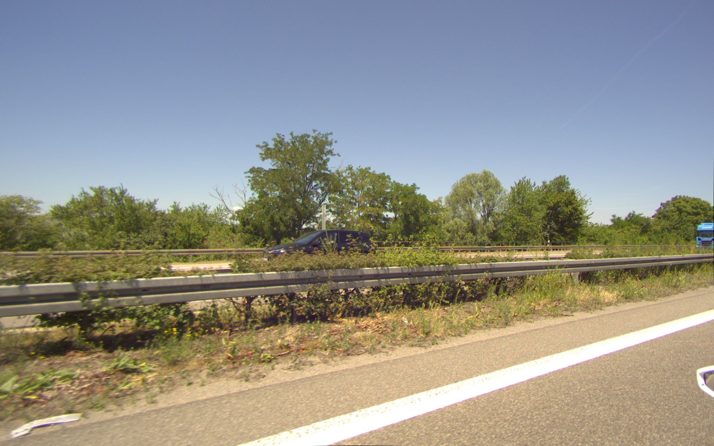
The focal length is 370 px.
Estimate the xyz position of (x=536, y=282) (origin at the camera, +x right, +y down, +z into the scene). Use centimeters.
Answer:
(401, 125, 830)

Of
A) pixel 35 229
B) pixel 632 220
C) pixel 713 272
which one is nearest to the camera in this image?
pixel 713 272

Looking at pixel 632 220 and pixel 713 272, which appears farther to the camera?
pixel 632 220

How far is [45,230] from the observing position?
2333 centimetres

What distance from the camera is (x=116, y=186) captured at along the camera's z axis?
2389 centimetres

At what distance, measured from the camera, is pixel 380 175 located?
3761 cm

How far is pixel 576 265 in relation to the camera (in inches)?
362

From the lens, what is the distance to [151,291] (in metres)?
4.31

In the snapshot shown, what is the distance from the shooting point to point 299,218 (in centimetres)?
2977

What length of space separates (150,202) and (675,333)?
27.5 meters

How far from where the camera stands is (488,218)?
53337 mm

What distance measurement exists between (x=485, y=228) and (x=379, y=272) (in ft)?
160

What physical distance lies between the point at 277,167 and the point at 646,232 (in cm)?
6625

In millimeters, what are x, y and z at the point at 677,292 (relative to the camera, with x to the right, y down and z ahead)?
(7989, 1621, 9202)

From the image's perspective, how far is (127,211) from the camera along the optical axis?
24.0 metres

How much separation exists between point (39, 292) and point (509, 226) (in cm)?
5331

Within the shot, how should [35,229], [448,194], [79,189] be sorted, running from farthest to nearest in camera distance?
[448,194], [79,189], [35,229]

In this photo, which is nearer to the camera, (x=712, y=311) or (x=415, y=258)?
(x=415, y=258)

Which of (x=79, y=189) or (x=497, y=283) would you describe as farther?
(x=79, y=189)

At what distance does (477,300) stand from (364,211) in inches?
1212

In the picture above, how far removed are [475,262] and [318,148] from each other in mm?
25590

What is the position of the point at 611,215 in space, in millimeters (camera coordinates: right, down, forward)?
(48428, -1875, 70565)

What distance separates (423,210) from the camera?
33996mm
